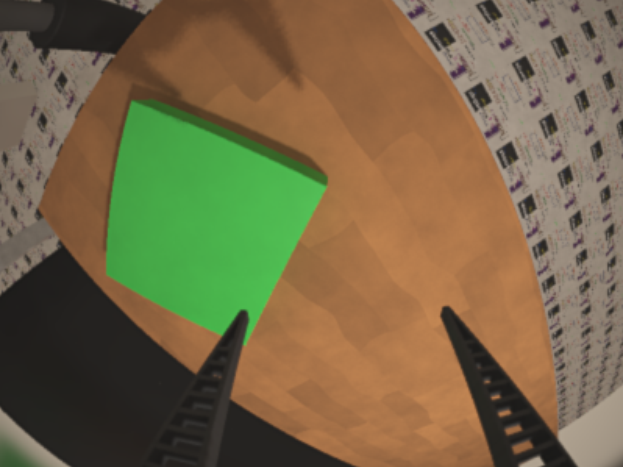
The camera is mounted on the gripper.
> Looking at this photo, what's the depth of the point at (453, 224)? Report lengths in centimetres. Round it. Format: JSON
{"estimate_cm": 29}
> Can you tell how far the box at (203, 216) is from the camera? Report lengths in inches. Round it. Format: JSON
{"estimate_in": 10}
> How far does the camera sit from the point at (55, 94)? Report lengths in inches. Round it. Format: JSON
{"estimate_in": 38}
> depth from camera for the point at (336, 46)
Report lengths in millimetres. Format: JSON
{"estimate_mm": 227}
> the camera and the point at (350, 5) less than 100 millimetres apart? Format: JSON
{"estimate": false}
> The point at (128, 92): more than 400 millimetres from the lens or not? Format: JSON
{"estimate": false}
